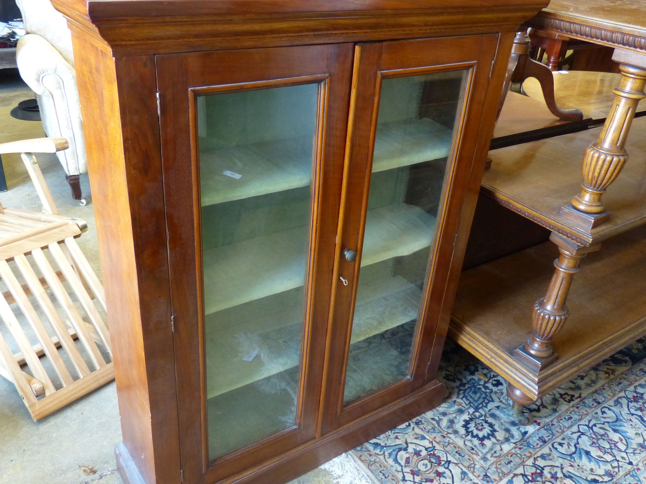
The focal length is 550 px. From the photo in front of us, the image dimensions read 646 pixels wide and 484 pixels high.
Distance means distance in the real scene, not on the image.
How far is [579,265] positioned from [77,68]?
56.1 inches

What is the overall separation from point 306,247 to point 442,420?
2.95 feet

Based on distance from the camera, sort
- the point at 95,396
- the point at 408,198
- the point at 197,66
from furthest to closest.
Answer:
the point at 95,396 > the point at 408,198 > the point at 197,66

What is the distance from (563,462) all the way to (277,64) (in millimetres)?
1442

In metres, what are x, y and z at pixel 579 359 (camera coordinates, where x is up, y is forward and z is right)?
(-0.36, 1.69, 0.78)

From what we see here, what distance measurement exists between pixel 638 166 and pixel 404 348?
103cm

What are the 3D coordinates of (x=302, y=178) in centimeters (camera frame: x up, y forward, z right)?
(13, 114, -4)

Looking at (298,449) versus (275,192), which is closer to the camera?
(275,192)

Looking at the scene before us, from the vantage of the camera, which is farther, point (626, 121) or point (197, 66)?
point (626, 121)

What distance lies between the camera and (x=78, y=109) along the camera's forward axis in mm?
2719

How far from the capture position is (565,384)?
1.99 metres

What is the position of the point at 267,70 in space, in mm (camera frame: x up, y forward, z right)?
(296, 966, -96)

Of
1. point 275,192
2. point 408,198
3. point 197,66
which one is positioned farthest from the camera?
point 408,198

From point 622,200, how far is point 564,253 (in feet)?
1.06

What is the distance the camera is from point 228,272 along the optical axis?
1177 mm

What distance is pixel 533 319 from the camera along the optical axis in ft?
5.22

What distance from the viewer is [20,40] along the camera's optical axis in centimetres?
287

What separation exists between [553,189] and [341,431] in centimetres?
91

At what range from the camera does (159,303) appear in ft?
3.43

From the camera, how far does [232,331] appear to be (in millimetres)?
1256

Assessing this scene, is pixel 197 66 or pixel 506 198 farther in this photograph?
pixel 506 198

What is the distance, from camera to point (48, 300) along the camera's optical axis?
1.78 meters

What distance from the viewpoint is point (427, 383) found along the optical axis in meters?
1.76
